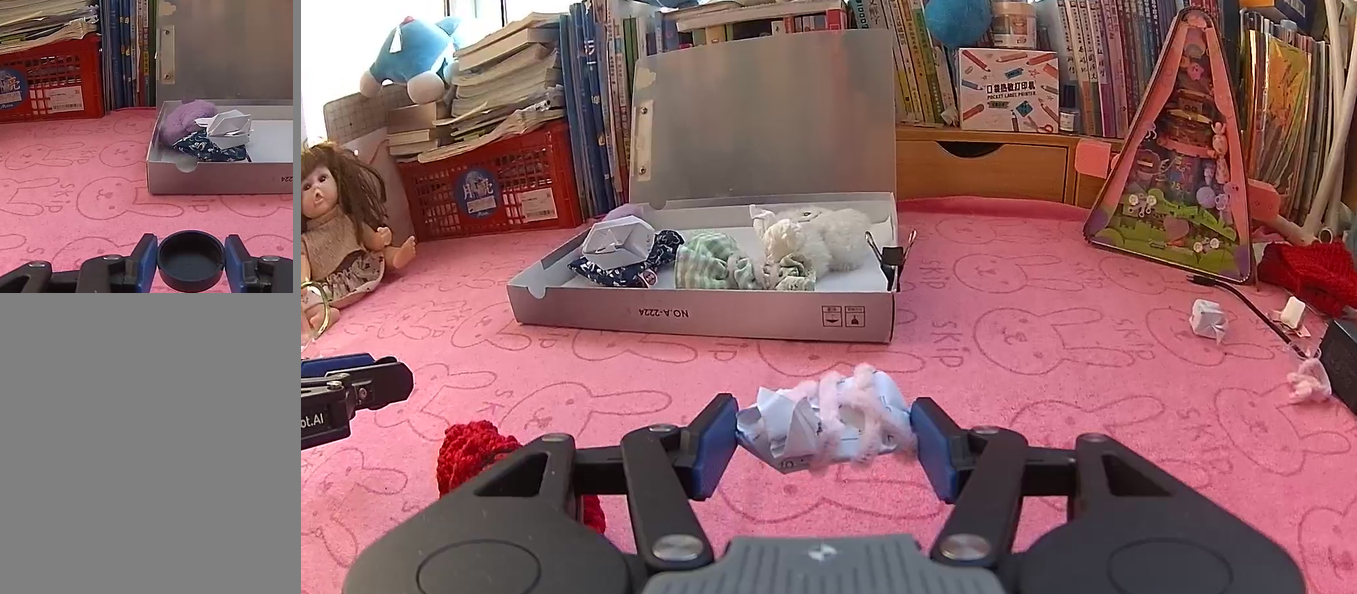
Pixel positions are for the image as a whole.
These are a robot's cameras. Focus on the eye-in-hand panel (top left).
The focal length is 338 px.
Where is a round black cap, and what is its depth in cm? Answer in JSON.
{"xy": [190, 261], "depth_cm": 14.0}
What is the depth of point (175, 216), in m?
0.299
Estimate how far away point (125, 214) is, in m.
0.302
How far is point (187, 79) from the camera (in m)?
0.538
